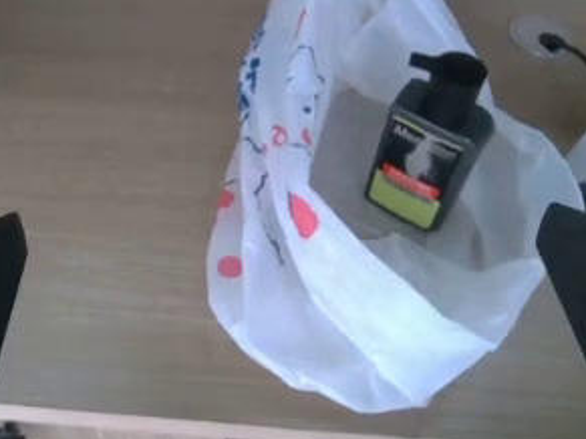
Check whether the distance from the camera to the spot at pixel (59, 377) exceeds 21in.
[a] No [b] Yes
[a] No
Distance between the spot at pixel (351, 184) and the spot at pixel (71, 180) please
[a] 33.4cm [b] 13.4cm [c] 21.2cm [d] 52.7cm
[c] 21.2cm
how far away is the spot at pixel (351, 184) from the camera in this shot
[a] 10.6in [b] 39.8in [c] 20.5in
[c] 20.5in
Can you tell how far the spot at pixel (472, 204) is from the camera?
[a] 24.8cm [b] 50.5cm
[b] 50.5cm
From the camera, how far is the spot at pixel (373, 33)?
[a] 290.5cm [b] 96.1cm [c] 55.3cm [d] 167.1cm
[c] 55.3cm
